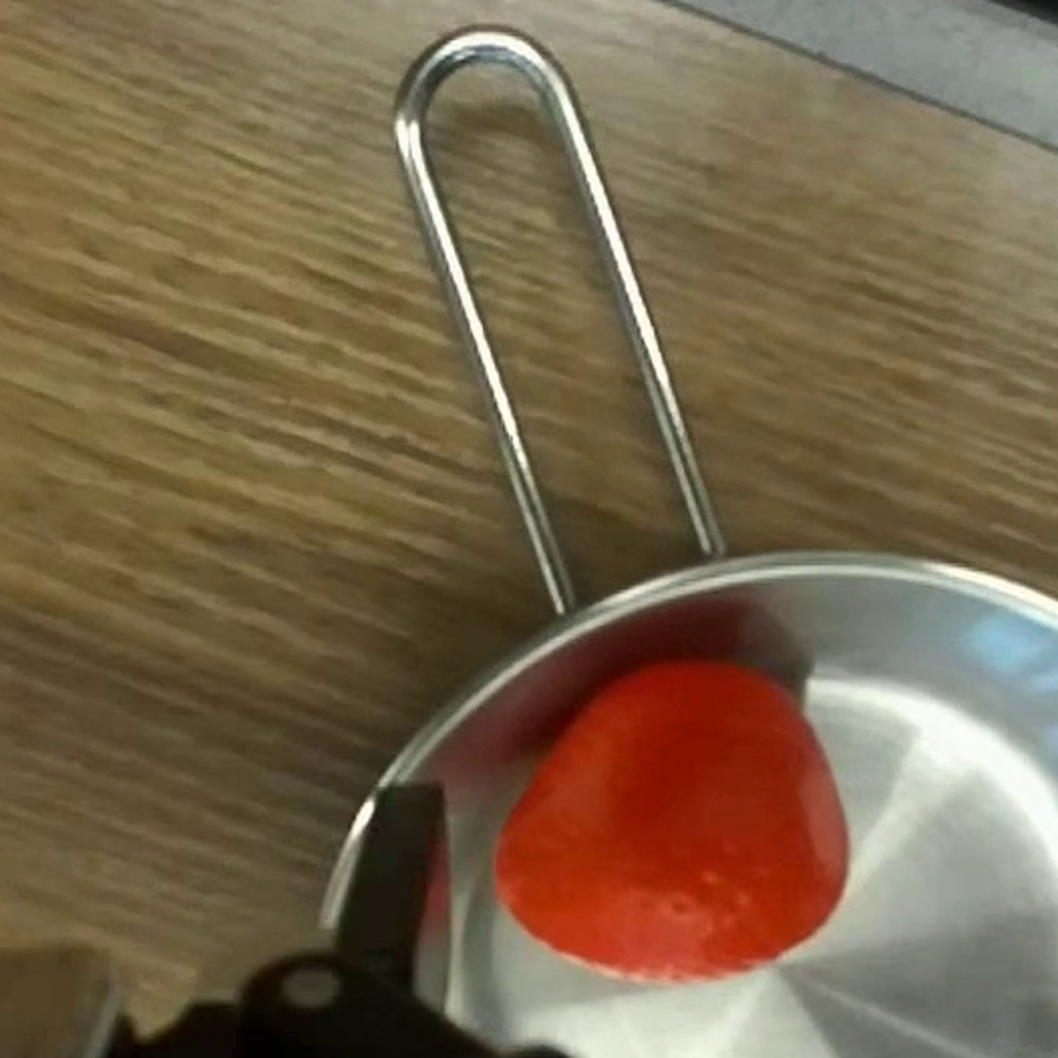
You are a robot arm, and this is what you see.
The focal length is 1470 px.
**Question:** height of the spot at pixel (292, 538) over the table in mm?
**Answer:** About 0 millimetres

